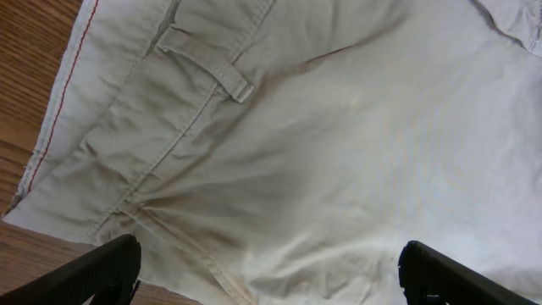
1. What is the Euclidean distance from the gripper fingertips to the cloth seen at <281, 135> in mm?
Roughly 96 mm.
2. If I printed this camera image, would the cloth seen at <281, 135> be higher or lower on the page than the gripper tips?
Higher.
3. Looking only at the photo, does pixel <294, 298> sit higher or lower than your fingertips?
Lower.
